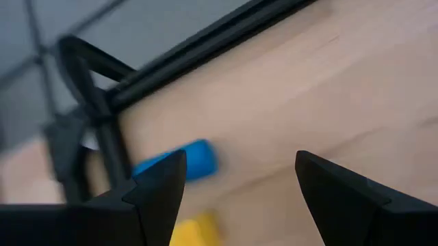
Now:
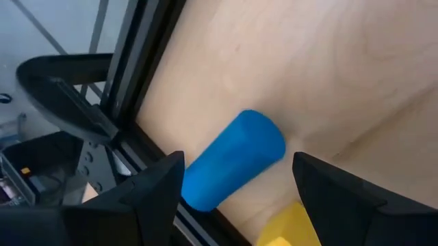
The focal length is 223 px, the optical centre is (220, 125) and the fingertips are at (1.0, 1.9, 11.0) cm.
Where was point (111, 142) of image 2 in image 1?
[96, 119]
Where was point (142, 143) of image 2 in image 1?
[118, 132]
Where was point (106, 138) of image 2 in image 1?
[96, 113]
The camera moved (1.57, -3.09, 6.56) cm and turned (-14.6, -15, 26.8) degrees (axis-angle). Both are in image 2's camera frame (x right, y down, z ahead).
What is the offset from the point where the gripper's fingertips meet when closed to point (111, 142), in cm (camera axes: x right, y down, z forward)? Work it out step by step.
Same point in image 1: (96, 119)
Lens distortion: small
Without the rotation = (96, 119) rotated by (14.6, 15, -26.8) degrees = (159, 106)
Disparity in x = 159 - 111 = 48 px
Pixels from centre = 159 - 220 = -61 px
Depth = (focal length · move right - pixels from centre · move ahead) / disparity = (223 · 1.57 - (-61) · 6.56) / 48 = (350.11 - (-400.16)) / 48 = 750.27 / 48 = 15.6 cm
Right of the camera = (x - centre x) · depth / focal length = (111 - 220) · 15.6 / 223 = -7.6 cm
Down from the camera = (y - centre y) · depth / focal length = (142 - 125) · 15.6 / 223 = 1.2 cm
Offset = (right, down, depth) - fingertips = (-7.6, 1.2, 15.6) - (1.0, 1.9, 11.0) = (-8.6, -0.7, 4.6) cm
Between the fingers? no
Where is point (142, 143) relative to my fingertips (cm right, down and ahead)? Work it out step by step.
Same point in image 1: (118, 132)
Lens distortion: small
Without the rotation = (118, 132) rotated by (14.6, 15, -26.8) degrees = (181, 107)
Disparity in x = 181 - 142 = 39 px
Pixels from centre = 181 - 220 = -39 px
Depth = (focal length · move right - pixels from centre · move ahead) / disparity = (223 · 1.57 - (-39) · 6.56) / 39 = (350.11 - (-255.84)) / 39 = 605.95 / 39 = 15.5 cm
Right of the camera = (x - centre x) · depth / focal length = (142 - 220) · 15.5 / 223 = -5.4 cm
Down from the camera = (y - centre y) · depth / focal length = (143 - 125) · 15.5 / 223 = 1.3 cm
Offset = (right, down, depth) - fingertips = (-5.4, 1.3, 15.5) - (1.0, 1.9, 11.0) = (-6.4, -0.6, 4.5) cm
Between the fingers? no
